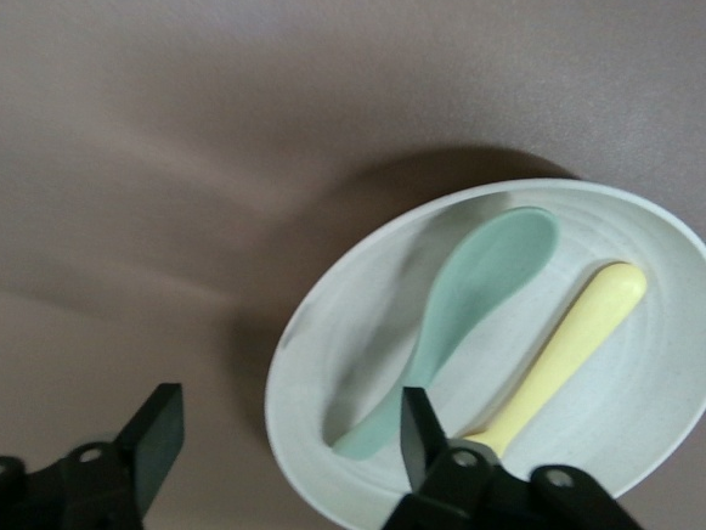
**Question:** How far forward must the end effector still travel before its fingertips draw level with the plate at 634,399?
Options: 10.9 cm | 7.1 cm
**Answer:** 7.1 cm

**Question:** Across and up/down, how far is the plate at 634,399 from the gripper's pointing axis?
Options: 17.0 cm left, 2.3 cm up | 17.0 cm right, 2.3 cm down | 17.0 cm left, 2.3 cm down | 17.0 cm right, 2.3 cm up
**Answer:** 17.0 cm right, 2.3 cm down

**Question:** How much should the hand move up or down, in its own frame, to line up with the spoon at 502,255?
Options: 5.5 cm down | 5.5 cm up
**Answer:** 5.5 cm up

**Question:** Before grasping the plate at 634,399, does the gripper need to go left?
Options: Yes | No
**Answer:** No

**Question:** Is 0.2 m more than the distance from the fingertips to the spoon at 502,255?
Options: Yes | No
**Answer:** Yes

